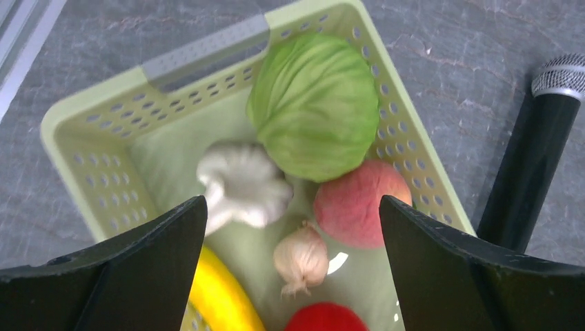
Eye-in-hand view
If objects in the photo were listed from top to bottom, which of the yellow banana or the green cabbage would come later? the yellow banana
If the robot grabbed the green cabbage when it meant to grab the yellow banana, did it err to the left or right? right
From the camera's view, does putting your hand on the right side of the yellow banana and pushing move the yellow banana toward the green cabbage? no
